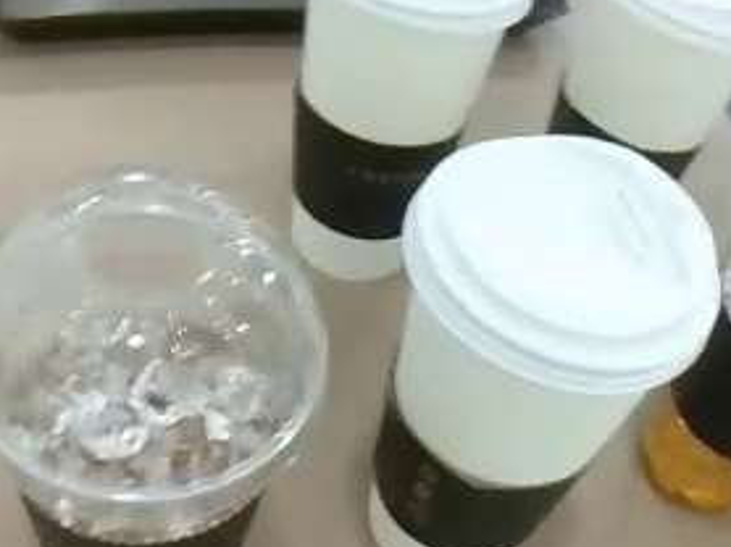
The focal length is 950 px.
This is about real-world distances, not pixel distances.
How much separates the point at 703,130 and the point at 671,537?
0.186 metres

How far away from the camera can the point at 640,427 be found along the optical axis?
0.420 m

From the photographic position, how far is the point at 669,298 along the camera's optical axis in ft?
0.780

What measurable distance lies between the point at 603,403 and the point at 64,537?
0.148 meters

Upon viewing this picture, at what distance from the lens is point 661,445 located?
0.386 m

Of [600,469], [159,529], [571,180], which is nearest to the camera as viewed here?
[159,529]

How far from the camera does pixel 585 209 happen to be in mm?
257

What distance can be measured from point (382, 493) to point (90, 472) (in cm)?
15.5

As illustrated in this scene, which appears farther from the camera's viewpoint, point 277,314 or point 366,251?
point 366,251

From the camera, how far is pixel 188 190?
225 mm

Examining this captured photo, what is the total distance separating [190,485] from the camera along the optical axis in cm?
20.3

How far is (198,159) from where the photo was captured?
491mm

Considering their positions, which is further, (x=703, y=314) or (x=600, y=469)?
(x=600, y=469)

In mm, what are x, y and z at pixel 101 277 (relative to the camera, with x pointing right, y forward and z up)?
(-58, 206, 0)

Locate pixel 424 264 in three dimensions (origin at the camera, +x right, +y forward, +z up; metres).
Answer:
(0.015, 0.247, 0.002)

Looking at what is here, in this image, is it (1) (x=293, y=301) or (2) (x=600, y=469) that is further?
(2) (x=600, y=469)

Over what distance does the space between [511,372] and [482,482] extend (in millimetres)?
64

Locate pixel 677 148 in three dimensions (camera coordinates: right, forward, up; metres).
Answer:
(0.143, 0.423, 0.059)

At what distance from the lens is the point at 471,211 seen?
250 mm

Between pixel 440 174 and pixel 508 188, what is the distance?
0.065 feet

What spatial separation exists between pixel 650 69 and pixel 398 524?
0.215 metres

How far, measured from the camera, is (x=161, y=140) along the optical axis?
0.495 m

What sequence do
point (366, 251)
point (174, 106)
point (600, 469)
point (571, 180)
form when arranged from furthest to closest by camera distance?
1. point (174, 106)
2. point (366, 251)
3. point (600, 469)
4. point (571, 180)
